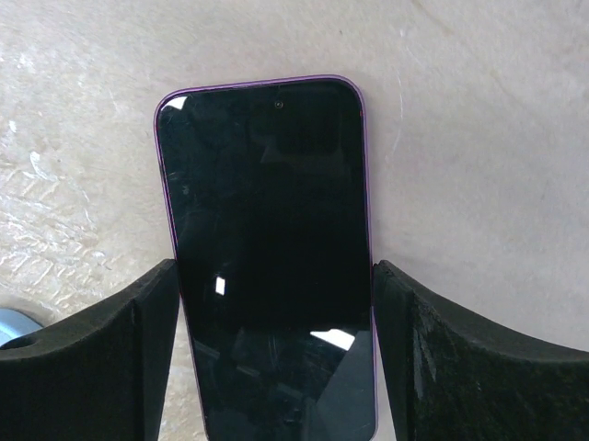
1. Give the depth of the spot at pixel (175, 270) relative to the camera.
About 13.4 cm.
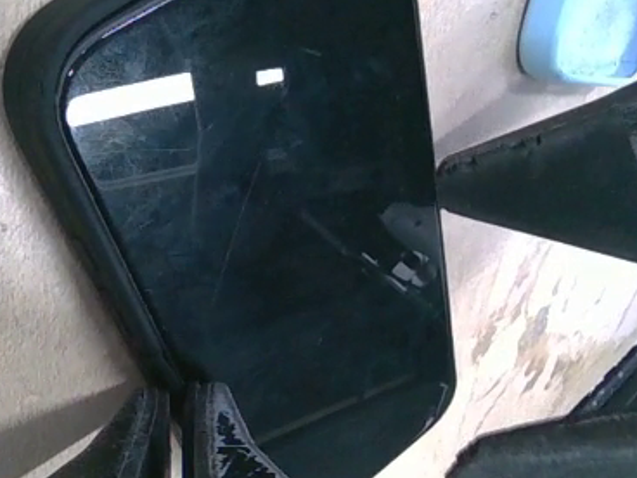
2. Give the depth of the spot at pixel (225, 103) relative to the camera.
About 12.6 cm.
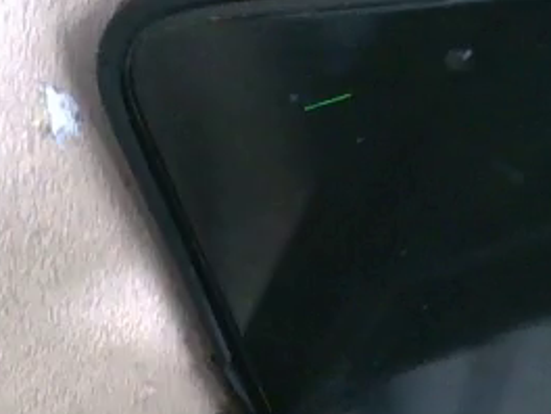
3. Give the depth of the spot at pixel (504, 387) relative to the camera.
About 12.8 cm.
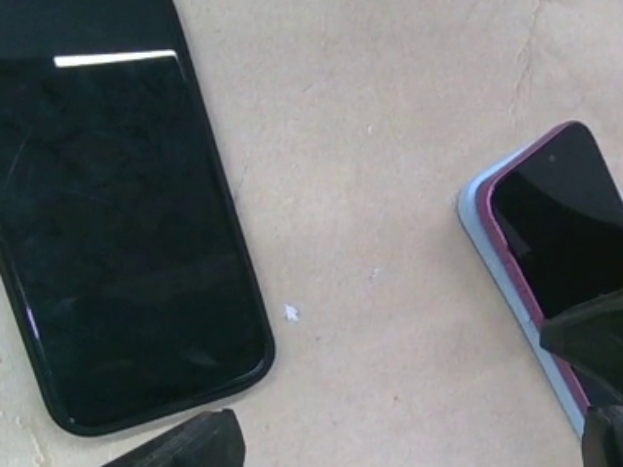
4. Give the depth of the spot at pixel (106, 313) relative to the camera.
About 24.5 cm.
